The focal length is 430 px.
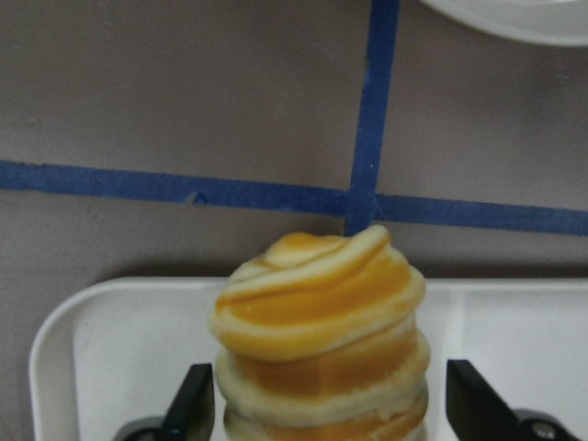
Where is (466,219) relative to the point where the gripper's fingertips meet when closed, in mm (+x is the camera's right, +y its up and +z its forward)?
(54, 58, 6)

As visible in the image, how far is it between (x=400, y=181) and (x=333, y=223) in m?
0.029

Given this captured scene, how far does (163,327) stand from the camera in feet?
0.520

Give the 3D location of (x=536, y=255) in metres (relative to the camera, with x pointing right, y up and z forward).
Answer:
(0.097, -0.014, 0.172)

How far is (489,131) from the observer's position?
0.525 feet

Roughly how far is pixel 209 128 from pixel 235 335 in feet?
0.240

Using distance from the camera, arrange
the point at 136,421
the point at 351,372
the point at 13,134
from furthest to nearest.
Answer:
the point at 136,421, the point at 13,134, the point at 351,372

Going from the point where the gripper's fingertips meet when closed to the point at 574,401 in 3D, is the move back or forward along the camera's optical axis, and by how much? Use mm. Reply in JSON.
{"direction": "forward", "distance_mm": 24}

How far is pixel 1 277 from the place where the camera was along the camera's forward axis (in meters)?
0.151

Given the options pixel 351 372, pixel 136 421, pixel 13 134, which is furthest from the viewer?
pixel 136 421

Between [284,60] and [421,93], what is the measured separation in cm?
5.1

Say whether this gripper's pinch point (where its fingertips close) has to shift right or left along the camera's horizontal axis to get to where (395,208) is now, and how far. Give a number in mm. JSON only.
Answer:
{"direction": "right", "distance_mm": 26}

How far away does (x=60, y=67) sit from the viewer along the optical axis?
0.141m

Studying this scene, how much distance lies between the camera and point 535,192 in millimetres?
167

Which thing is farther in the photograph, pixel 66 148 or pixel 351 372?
pixel 66 148

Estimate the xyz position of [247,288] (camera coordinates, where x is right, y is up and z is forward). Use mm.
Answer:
(-13, -18, 117)

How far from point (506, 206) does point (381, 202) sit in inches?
1.97

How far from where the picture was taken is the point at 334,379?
11.4cm

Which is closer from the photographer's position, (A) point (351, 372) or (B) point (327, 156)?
(A) point (351, 372)

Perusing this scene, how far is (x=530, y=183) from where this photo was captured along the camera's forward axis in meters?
0.166

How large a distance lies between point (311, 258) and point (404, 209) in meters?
0.061

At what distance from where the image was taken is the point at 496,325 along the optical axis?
0.569 ft

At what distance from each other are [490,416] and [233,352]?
6.9cm

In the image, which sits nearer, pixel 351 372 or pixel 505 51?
pixel 351 372

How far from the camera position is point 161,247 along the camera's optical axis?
15.5cm

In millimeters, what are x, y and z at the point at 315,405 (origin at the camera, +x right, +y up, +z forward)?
(5, -49, 114)

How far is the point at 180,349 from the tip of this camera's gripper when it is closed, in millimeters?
56
